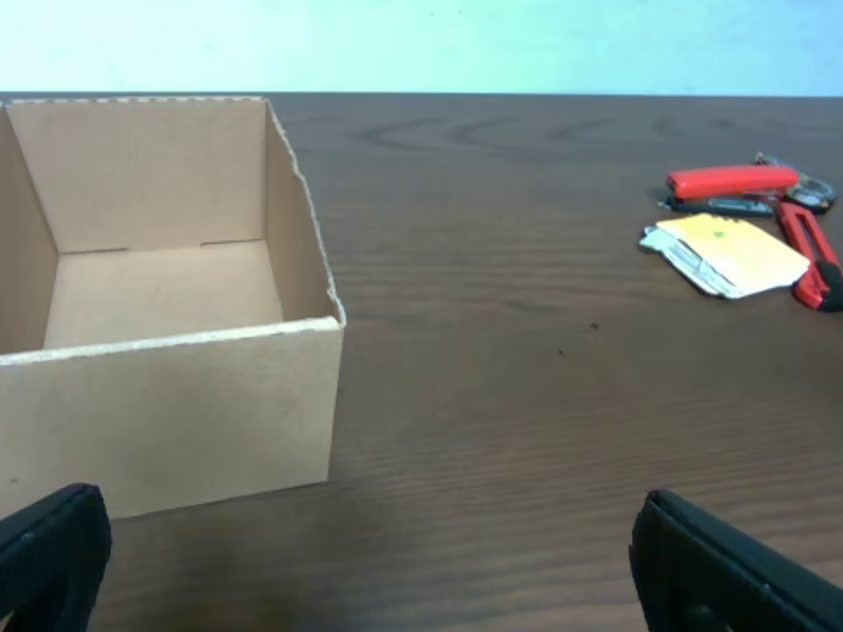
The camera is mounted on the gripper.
Is the box at pixel (69, 280) neither left of the centre nor in the exact middle of the photo?
=> no
Which sideways error, left or right from the camera's view, does the notepad have when the gripper is the reference?
=> right
